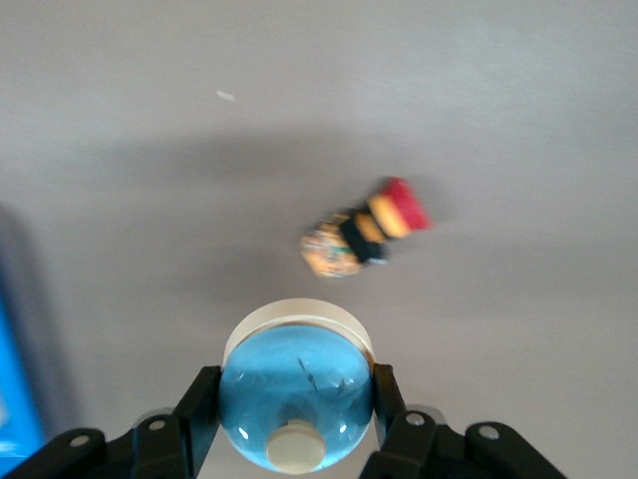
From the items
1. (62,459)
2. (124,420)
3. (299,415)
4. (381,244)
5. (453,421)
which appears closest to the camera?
(62,459)

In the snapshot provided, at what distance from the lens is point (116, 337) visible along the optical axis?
0.314 meters

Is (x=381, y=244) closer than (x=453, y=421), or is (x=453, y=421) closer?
(x=381, y=244)

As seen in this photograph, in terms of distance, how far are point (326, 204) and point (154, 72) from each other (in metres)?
0.143

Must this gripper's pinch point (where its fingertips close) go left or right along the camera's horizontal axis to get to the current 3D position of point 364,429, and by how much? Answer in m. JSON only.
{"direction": "right", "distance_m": 0.027}

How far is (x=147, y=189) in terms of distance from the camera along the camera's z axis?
27.5 centimetres

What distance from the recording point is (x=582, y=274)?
0.891 ft

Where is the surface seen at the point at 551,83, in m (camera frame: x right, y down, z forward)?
(0.143, -0.098, 0.237)

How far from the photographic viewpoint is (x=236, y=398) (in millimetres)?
134

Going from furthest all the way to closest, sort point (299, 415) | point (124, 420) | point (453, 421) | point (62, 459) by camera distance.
point (124, 420)
point (453, 421)
point (299, 415)
point (62, 459)

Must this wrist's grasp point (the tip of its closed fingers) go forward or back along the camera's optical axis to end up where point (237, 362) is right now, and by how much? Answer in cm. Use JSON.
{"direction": "back", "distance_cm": 2.5}

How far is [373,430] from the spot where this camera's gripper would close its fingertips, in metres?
0.196

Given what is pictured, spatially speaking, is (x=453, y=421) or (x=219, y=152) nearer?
(x=219, y=152)

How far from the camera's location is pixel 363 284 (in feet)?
0.935

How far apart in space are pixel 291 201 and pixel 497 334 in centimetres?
18.4

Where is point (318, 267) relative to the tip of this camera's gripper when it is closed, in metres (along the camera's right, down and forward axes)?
(0.009, -0.042, 0.090)

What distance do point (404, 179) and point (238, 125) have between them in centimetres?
11.7

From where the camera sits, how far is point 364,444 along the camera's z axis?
0.327 meters

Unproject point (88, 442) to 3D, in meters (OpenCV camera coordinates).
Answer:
(-0.062, 0.054, 0.102)

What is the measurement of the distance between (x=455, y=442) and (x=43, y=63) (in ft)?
1.047

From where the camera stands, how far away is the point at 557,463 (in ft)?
1.049

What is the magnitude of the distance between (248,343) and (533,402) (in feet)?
0.889

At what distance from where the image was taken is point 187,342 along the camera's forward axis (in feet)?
1.018

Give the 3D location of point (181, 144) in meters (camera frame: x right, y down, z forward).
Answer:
(-0.096, -0.067, 0.264)

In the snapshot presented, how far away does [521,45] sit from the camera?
232 mm

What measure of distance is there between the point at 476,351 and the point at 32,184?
35.4 centimetres

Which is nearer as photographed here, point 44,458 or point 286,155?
point 44,458
